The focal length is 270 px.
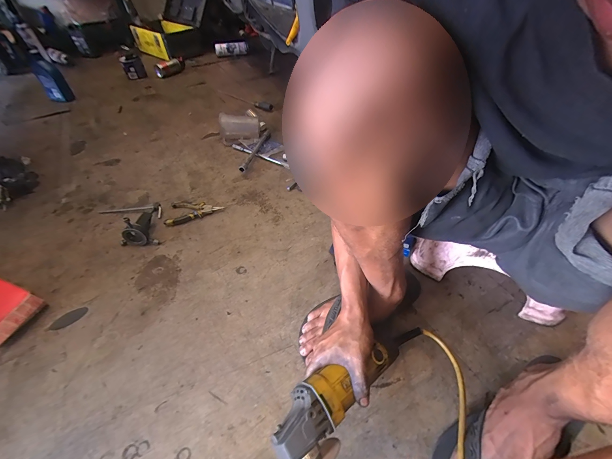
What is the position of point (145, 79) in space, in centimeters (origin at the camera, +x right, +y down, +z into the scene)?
(-102.6, -96.3, 174.8)

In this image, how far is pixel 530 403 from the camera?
334 mm

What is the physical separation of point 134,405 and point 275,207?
1.674ft

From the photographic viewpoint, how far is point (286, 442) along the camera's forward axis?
1.014ft

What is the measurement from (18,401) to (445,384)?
71.2 cm

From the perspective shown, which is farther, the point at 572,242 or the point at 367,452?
the point at 367,452

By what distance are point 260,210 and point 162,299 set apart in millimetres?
320

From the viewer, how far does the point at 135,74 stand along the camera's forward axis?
176.8cm

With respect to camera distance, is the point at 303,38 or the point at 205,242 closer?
the point at 205,242

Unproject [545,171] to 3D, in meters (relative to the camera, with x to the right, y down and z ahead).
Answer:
(0.248, -0.060, 0.283)

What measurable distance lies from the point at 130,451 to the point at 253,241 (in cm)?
42.3

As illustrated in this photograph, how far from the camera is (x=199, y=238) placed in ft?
2.27

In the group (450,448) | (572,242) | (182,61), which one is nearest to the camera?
(572,242)

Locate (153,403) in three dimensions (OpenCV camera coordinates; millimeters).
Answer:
(-247, 283, 443)

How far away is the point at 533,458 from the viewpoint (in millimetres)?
332

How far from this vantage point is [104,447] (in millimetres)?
407

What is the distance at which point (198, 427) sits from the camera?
1.375 ft

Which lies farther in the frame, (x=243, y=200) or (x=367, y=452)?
(x=243, y=200)

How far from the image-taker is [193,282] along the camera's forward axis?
60.2 centimetres

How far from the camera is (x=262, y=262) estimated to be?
627 mm

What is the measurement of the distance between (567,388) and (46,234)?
1084mm

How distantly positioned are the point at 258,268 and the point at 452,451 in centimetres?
44.9

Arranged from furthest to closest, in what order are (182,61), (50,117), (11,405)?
(182,61)
(50,117)
(11,405)
